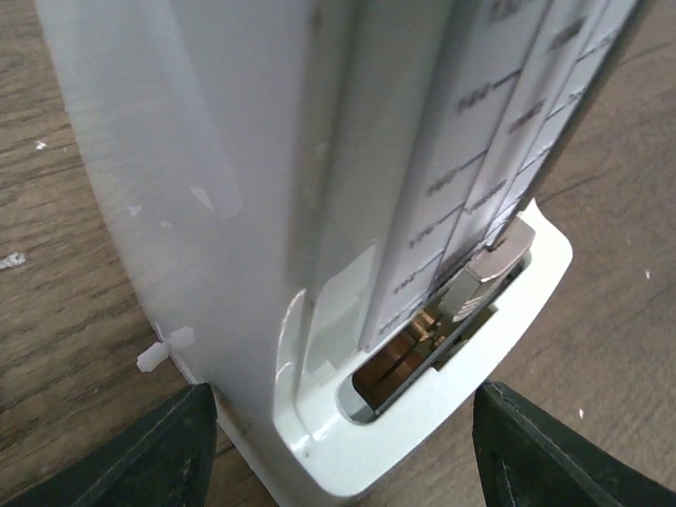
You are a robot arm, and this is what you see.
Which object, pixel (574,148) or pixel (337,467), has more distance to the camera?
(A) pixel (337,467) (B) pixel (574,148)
(B)
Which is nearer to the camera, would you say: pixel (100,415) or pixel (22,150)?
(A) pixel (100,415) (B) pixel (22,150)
(A)
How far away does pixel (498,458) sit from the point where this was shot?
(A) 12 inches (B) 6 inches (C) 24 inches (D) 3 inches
(D)
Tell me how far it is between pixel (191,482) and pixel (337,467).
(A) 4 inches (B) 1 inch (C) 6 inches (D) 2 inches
(B)
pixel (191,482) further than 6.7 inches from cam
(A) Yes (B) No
(B)
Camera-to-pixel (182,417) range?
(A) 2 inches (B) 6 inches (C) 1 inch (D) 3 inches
(D)
